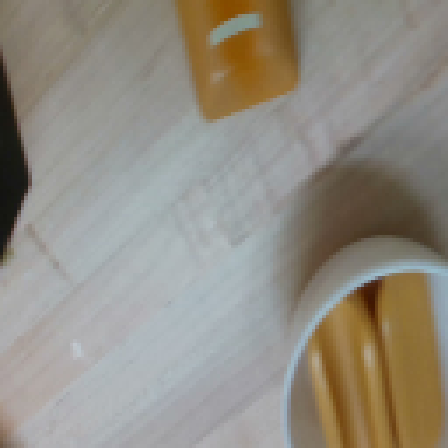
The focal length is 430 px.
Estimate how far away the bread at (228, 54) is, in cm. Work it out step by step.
Physical size ≈ 4.8 cm
Endpoints: (190, 61), (297, 43)
Size in the image = √((297 - 190)² + (61 - 43)²) = 109 px
Depth = focal length × physical size / size in the image = 430 × 4.8 / 109 = 18.9 cm
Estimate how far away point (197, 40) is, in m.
0.187
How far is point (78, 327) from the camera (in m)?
0.254
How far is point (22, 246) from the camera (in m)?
0.242
